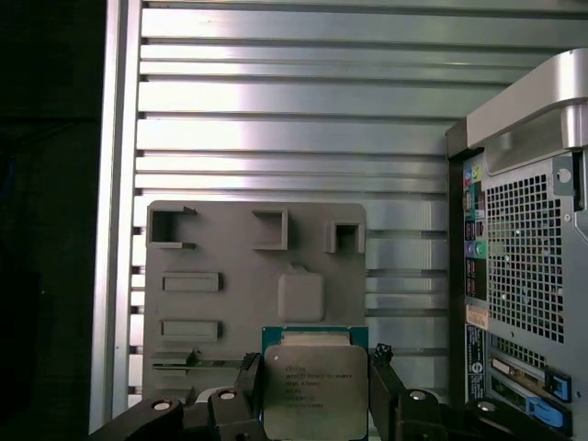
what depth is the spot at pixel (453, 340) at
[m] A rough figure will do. 0.35 m
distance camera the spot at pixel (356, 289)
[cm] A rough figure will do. 36 cm
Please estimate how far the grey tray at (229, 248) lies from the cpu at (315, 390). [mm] 231 mm
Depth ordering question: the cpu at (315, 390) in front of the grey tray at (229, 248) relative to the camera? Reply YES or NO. YES
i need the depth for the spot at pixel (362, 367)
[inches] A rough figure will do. 6 in
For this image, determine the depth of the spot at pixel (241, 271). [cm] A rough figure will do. 36 cm
